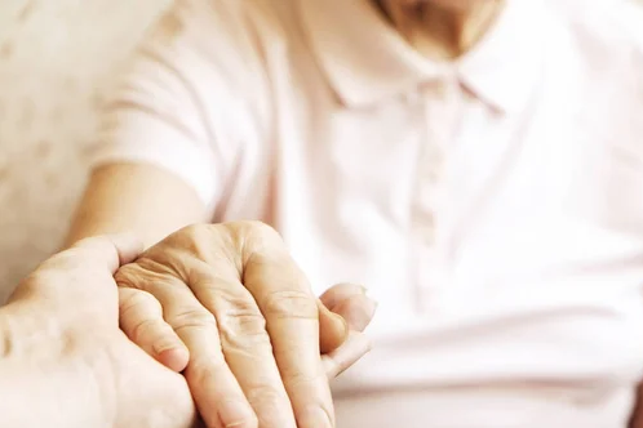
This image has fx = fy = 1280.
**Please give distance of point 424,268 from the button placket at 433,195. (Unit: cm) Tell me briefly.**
Estimated: 5.6 cm.

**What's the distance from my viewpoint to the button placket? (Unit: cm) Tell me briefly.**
The depth is 93.1 cm.

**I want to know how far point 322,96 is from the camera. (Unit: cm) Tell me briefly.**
I'd estimate 93.9 cm.

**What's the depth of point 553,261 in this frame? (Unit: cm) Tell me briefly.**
Depth: 95.0 cm.

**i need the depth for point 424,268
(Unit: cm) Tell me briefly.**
91.5 cm from the camera.

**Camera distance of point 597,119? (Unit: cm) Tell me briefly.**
About 98.4 cm.

